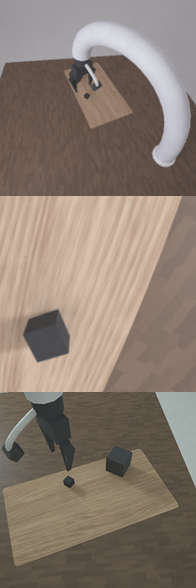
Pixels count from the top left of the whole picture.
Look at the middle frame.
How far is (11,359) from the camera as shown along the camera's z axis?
0.202 metres

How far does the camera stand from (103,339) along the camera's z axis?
199mm

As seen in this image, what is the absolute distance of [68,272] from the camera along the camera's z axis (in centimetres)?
18.0

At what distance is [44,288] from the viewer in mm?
183

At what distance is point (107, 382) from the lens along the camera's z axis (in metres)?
0.215

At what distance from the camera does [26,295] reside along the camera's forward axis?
18.4 centimetres

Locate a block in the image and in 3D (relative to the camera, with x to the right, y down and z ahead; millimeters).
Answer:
(47,336), at (-31, 26, 171)

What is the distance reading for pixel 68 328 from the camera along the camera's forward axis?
0.195 m
